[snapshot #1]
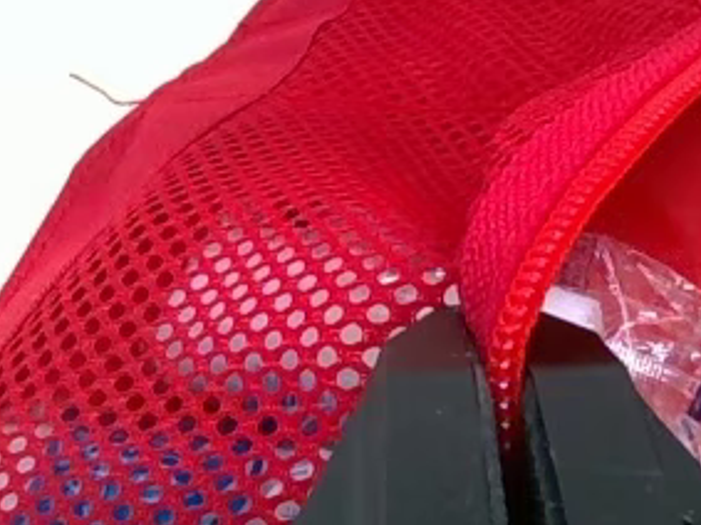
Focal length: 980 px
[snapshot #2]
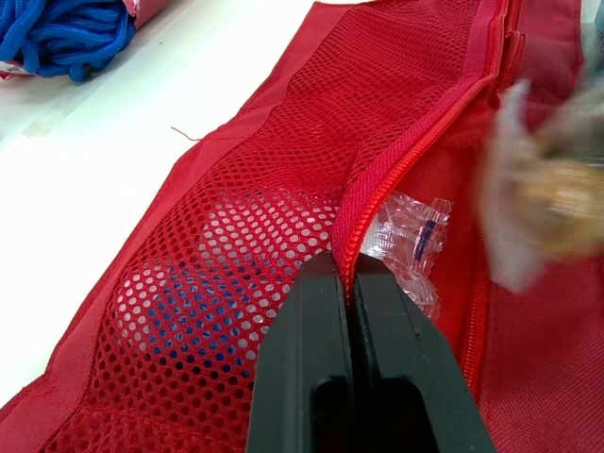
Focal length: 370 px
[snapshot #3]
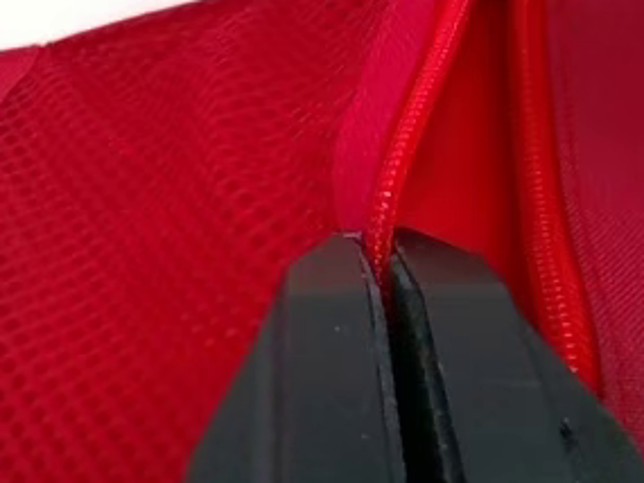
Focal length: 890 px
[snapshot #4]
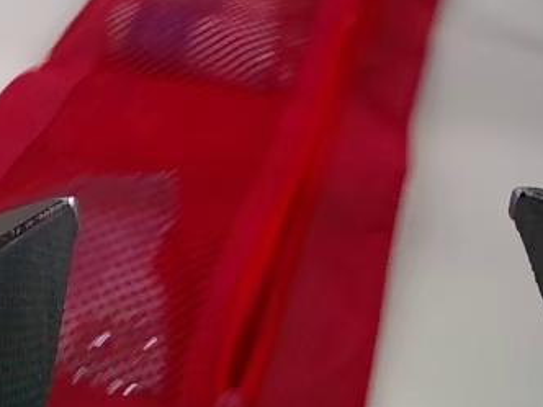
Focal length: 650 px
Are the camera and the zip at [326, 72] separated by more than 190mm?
Yes.
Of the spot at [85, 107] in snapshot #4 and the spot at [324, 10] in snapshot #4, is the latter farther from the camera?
Yes.
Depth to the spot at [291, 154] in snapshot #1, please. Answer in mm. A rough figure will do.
136mm.
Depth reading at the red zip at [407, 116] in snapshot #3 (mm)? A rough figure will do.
113mm.
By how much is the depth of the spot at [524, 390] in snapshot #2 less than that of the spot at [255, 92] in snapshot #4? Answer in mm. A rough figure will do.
152mm.
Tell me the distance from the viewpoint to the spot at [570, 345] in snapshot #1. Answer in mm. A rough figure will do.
79mm.
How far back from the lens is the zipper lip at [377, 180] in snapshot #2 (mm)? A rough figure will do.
94mm.
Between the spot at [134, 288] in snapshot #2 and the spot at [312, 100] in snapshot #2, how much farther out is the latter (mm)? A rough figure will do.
68mm.
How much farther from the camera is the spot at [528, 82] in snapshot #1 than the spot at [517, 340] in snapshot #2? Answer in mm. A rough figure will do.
29mm.
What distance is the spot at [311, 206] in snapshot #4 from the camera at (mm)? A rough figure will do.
231mm.
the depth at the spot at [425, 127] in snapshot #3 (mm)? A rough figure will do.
120mm.
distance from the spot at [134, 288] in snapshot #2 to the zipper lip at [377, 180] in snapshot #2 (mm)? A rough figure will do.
81mm.
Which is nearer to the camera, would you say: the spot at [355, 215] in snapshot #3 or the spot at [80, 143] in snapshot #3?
The spot at [355, 215] in snapshot #3.
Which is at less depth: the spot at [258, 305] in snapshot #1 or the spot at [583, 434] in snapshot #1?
The spot at [583, 434] in snapshot #1.
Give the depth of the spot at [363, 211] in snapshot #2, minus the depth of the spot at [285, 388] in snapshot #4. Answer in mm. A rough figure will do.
-106mm.
